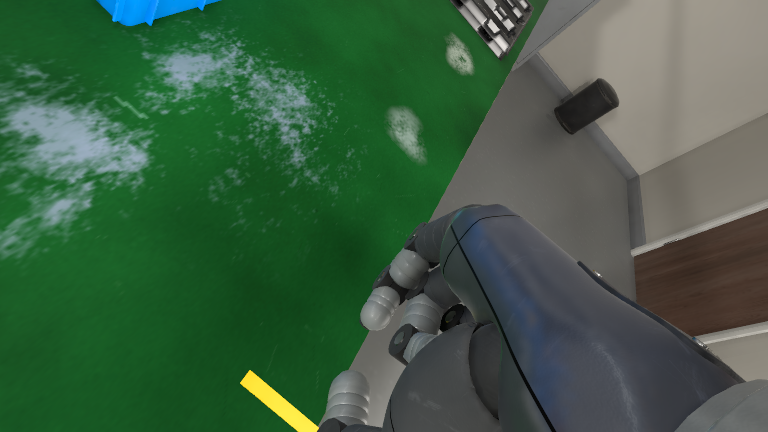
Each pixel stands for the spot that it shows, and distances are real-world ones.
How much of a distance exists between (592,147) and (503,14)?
2.994 m

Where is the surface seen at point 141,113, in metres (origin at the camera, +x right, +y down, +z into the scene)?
(-0.153, -0.064, 0.259)

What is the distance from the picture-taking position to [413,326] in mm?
166

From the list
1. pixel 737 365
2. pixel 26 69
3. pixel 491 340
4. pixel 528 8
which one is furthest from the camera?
pixel 737 365

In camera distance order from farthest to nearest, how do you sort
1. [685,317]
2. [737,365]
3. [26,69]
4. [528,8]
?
1. [685,317]
2. [737,365]
3. [528,8]
4. [26,69]

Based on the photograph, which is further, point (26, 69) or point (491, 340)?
point (26, 69)

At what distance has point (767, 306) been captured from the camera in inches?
75.29

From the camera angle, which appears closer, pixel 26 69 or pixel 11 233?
pixel 11 233

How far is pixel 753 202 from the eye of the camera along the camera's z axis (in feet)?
7.884

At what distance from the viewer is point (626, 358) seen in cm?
7.0

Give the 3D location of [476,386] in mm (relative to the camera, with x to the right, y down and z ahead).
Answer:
(21, 38, 92)

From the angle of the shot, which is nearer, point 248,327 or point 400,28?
point 248,327

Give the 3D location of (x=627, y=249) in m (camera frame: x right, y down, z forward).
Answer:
(1.670, 0.230, 2.818)

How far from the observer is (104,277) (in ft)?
0.681

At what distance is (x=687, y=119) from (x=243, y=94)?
372.2 cm

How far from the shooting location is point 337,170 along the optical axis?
34.3 centimetres

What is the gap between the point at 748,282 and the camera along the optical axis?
81.36 inches

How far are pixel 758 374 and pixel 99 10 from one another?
95.66 inches

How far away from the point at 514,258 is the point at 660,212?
3429mm

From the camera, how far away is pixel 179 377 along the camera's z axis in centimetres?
20.8

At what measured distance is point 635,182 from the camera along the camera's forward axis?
11.187 ft

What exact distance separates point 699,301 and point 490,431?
2705 mm

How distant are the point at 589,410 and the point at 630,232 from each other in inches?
134.29
